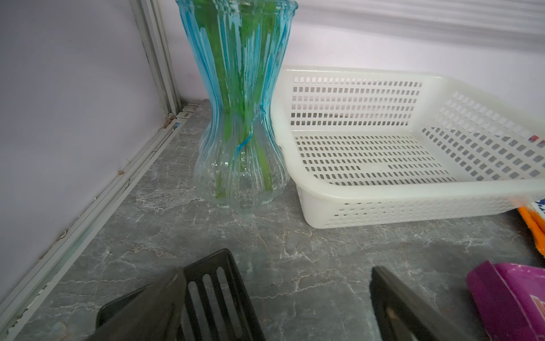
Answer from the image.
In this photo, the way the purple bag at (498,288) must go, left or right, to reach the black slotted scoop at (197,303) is left.
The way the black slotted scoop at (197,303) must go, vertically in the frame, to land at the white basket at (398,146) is up.
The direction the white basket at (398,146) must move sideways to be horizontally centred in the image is left.
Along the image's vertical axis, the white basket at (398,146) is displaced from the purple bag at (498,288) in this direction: up.
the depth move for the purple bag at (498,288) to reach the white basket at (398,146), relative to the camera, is farther
